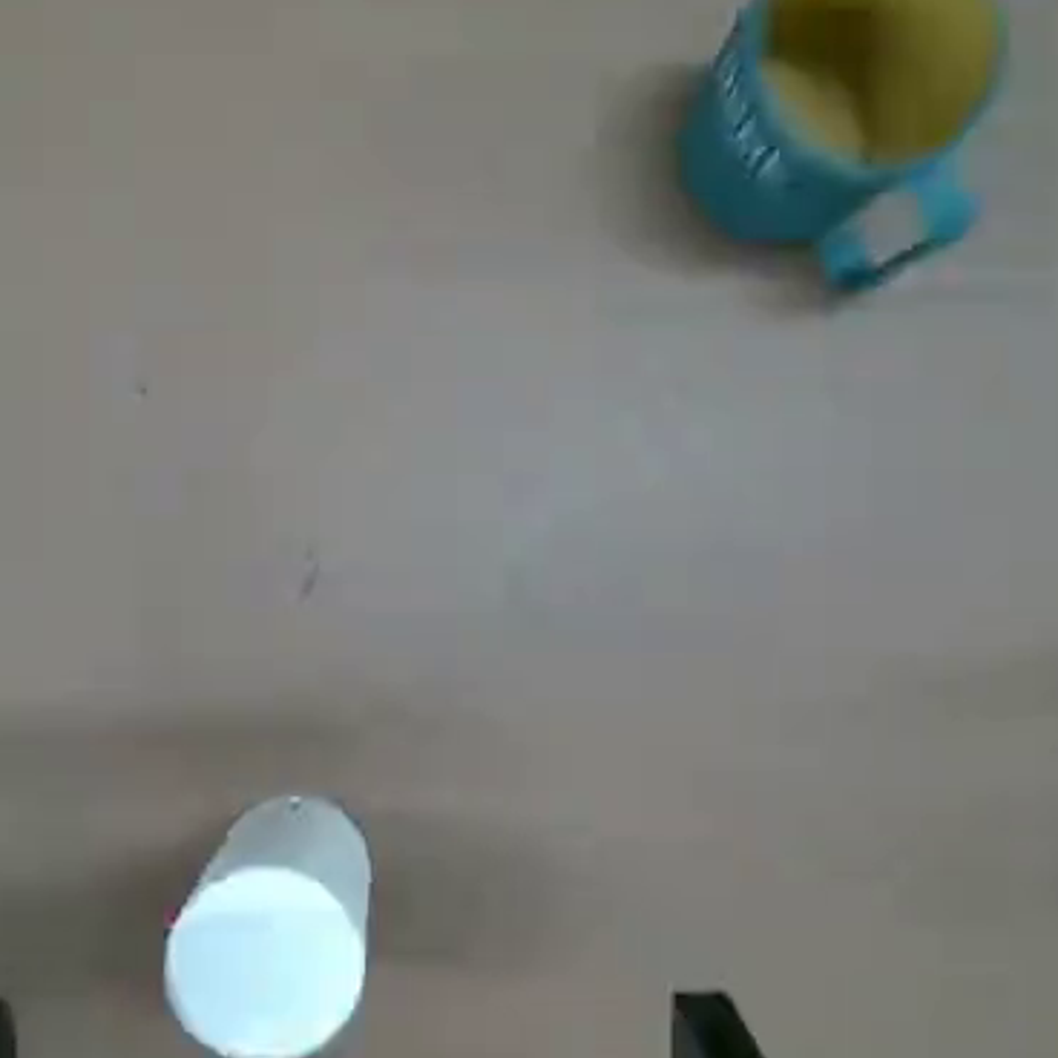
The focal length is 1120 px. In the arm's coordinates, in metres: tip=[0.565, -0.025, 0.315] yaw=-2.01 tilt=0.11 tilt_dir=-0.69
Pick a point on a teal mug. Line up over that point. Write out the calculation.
Teal mug: pixel (849, 79)
Where the gripper would land: (377, 739)
Offset right in the picture ≈ 0.180 m
Offset up in the picture ≈ 0.251 m
Picture right, in the arm's axes = (cos(yaw), sin(yaw)) = (cos(-2.01), sin(-2.01)) = (-0.425, -0.905)
Picture up, in the arm's axes = (-sin(yaw), cos(yaw)) = (0.905, -0.425)
Move = offset right × picture right + offset up × picture up = 0.180 × (-0.425, -0.905) + 0.251 × (0.905, -0.425) = (0.151, -0.270) m
Goal = tip + move = (0.565, -0.025) + (0.151, -0.270) = (0.716, -0.295) m
Distance to move = √(0.151² + (-0.270)²) = 0.309 m
Lined up already (within 0.02 m)? 0.309 ≥ 0.02, so no
